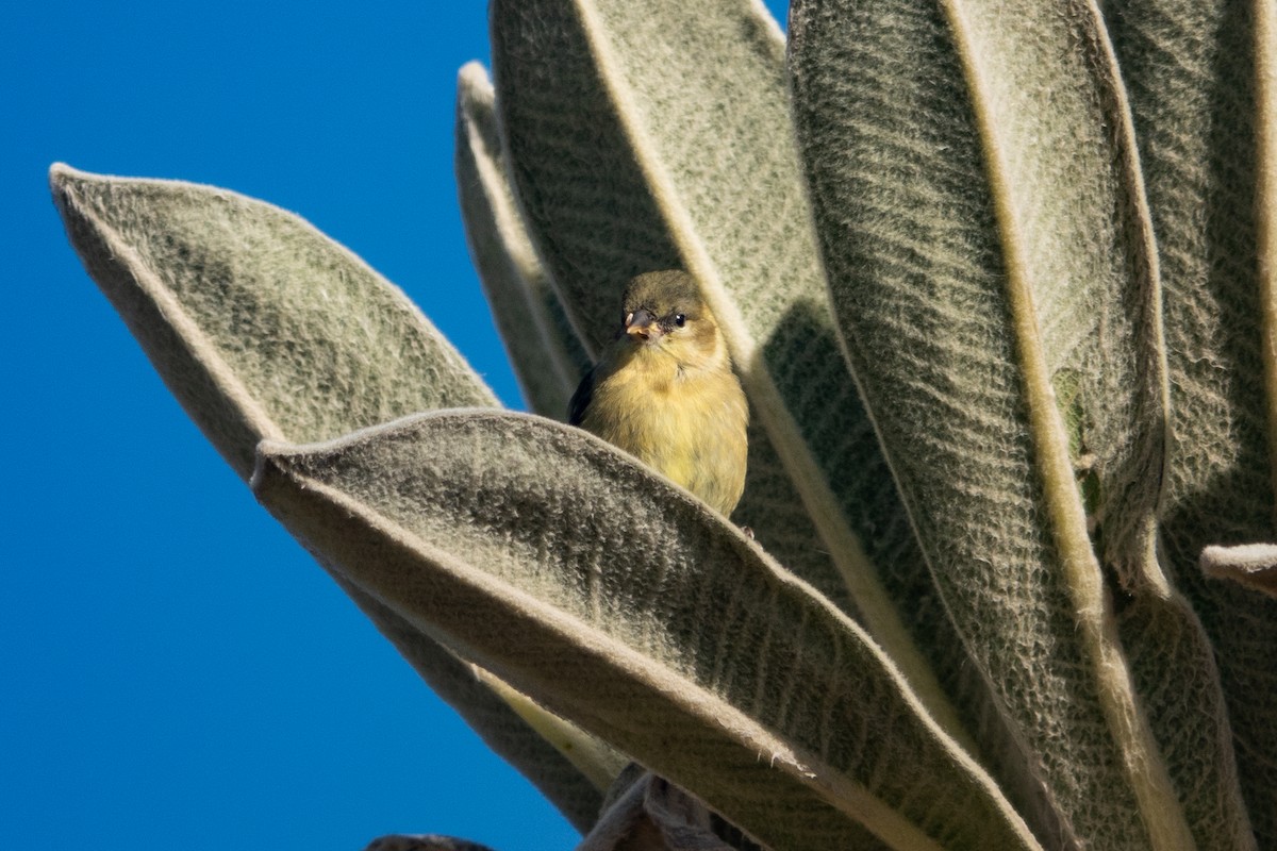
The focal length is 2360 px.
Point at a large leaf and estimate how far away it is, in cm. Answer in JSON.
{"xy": [289, 369], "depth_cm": 62.3}
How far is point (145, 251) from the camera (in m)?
0.611
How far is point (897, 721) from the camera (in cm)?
52.4
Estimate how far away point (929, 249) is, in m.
0.553
